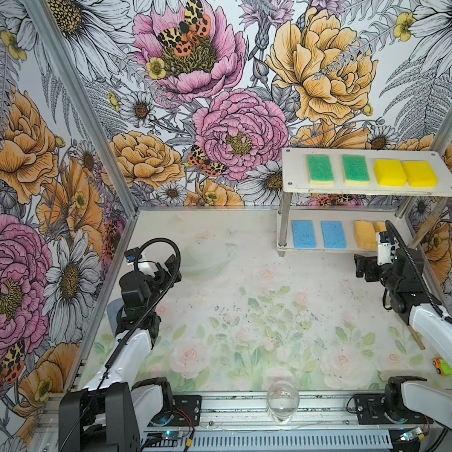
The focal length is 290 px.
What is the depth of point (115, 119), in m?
0.983
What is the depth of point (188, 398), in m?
0.765
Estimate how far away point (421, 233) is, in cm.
96.7
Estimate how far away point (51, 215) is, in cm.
79.1
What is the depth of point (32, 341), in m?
0.721
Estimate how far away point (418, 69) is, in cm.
87.3
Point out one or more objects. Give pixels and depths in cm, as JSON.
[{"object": "clear glass cup", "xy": [283, 398], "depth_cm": 78.3}, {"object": "green circuit board", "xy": [417, 431], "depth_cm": 72.1}]
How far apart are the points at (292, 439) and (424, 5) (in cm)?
117.1
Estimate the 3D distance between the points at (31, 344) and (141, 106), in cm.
75.9
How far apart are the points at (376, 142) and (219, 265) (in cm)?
73.9
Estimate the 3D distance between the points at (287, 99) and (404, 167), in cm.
42.5
